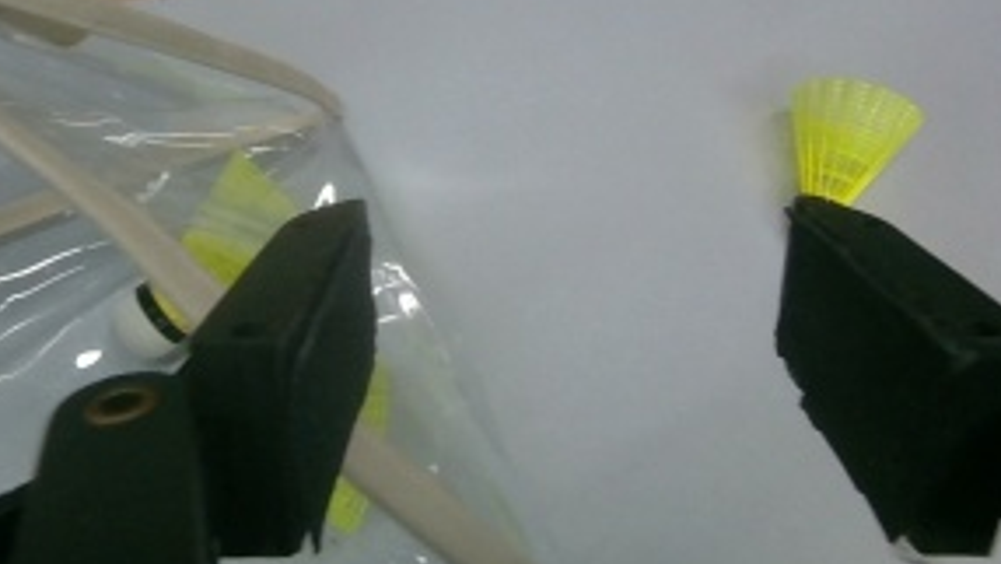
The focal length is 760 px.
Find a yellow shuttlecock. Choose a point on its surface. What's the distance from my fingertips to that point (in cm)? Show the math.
Where the fingertips would meet: pixel (574, 254), depth: about 11.2 cm
Yellow shuttlecock: pixel (855, 120), depth: about 36.9 cm
Ahead = object depth - fingertip depth = 36.9 - 11.2 = 25.7 cm
Right of the fingertips: about 16.2 cm
Down from the fingertips: about -5.0 cm
Total distance = sqrt(ahead^2 + right^2 + down^2) = sqrt(25.7^2 + 16.2^2 + (-5.0)^2) = 30.8 cm
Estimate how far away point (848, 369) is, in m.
0.084
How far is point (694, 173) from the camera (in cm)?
38.8
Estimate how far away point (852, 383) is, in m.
0.083
